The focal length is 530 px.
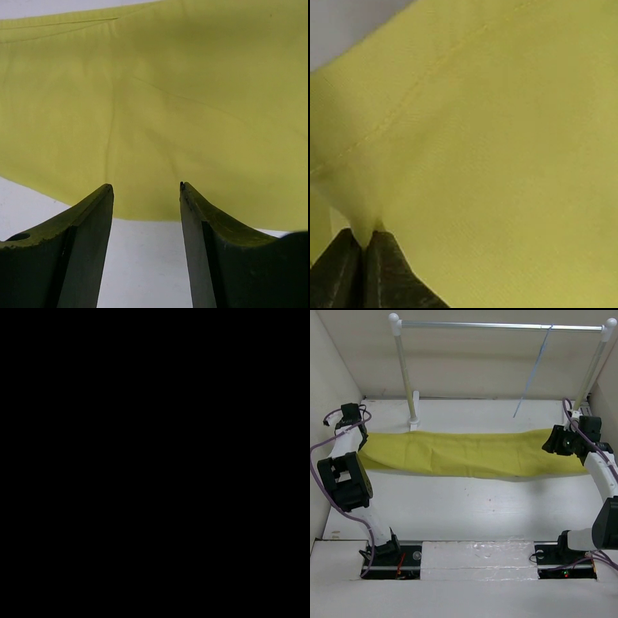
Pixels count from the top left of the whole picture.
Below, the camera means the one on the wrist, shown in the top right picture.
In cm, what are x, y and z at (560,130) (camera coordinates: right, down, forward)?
(4.0, -1.0, 23.5)

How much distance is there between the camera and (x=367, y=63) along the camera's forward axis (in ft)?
0.698

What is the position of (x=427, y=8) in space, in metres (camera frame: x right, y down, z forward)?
(-0.015, -0.059, 0.218)

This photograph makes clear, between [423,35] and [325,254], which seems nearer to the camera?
[325,254]

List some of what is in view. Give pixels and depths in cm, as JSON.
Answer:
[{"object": "cloth", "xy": [490, 120], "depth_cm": 22.9}]

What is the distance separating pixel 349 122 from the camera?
0.696 ft

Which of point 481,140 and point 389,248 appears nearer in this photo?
point 389,248

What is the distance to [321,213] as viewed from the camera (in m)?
0.223

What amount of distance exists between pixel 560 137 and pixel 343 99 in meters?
0.093

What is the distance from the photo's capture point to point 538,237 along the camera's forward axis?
0.238 m

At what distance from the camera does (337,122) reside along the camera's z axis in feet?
0.694

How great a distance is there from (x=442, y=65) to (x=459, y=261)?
0.084m

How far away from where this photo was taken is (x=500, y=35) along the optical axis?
0.736 ft

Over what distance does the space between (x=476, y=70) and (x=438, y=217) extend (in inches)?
2.53

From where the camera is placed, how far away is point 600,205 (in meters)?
0.242

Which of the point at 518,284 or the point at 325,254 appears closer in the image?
the point at 325,254

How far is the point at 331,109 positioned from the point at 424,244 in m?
0.070

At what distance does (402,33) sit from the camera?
0.709 feet
